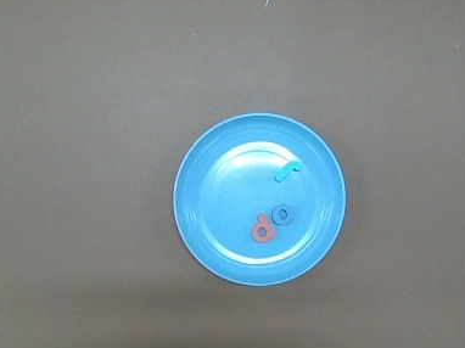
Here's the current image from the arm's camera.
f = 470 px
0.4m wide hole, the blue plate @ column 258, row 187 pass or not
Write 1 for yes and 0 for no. 1
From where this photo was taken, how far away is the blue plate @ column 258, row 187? It's 55.9cm away.
